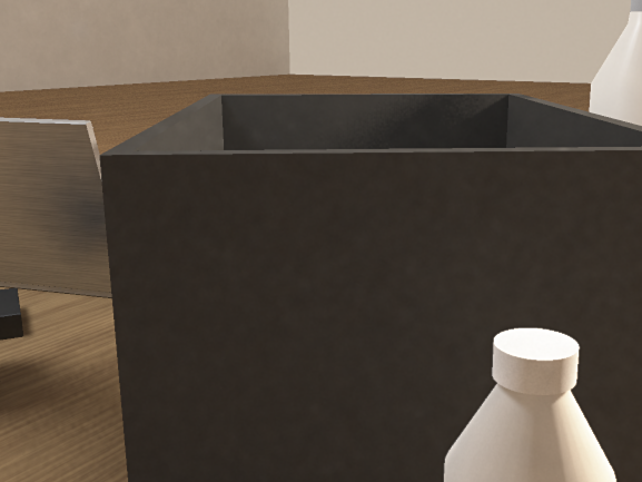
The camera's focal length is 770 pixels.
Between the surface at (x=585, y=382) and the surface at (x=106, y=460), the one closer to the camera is the surface at (x=585, y=382).
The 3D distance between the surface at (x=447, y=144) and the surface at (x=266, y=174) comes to 41.9 cm.
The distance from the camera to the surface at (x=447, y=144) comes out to 75.0 cm.
